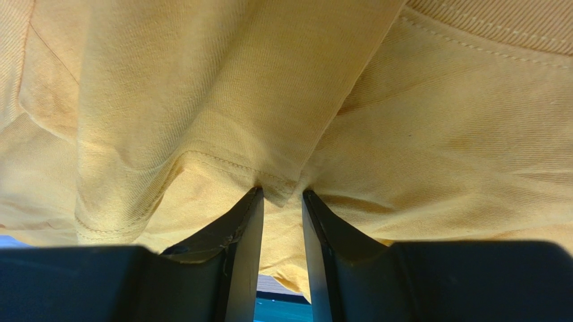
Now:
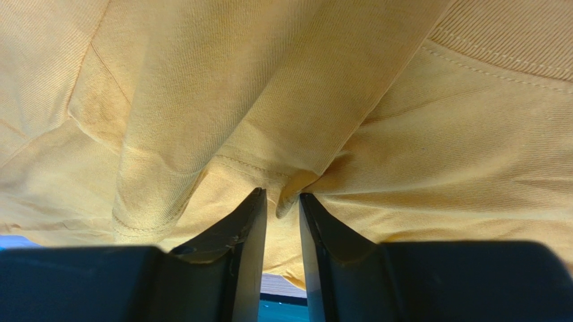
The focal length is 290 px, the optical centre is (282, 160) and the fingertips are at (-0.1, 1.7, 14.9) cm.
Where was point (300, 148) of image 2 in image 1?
[277, 140]
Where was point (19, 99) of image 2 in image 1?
out of view
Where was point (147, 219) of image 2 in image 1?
[109, 220]
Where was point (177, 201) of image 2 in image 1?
[143, 201]
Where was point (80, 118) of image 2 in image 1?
[32, 110]
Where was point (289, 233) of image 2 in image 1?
[280, 233]
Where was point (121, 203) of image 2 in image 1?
[81, 203]
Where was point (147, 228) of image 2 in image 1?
[111, 230]
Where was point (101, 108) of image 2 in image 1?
[54, 99]
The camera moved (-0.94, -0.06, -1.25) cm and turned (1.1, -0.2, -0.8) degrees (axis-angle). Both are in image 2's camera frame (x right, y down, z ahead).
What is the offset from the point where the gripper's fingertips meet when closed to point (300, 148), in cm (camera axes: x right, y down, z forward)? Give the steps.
Same point in image 1: (277, 140)
Lens distortion: small
Corrected for the turn = (277, 140) rotated by (-1.1, 0.2, 0.8) degrees = (278, 146)
Shift in x = 278 − 300 = -22 px
Pixels from centre = 278 − 282 = -4 px
Depth = (focal length × move right − pixels from centre × move ahead) ÷ shift = (290 × (-0.94) − (-4) × (-1.25)) ÷ (-22) = (-272.6 − 5) ÷ (-22) = -277.6 ÷ (-22) = 12.6 cm
Right of the camera = (x − centre x) × depth ÷ focal length = (300 − 282) × 12.6 ÷ 290 = 0.8 cm
Down from the camera = (y − centre y) × depth ÷ focal length = (148 − 160) × 12.6 ÷ 290 = -0.5 cm
Offset = (right, down, depth) − fingertips = (0.8, -0.5, 12.6) − (-0.1, 1.7, 14.9) = (0.9, -2.2, -2.3) cm
Would closing now pinch that exact spot? no
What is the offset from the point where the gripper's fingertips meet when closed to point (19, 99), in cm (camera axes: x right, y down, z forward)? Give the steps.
Same point in image 1: out of view, so can't triangulate
Depth by eye ≈ 15.6 cm
Right of the camera ≈ -14.4 cm
Down from the camera ≈ -3.3 cm
Offset = (right, down, depth) − fingertips = (-14.4, -3.3, 15.6) − (-0.1, 1.7, 14.9) = (-14.3, -5.0, 0.7) cm
Would closing now pinch that exact spot? no
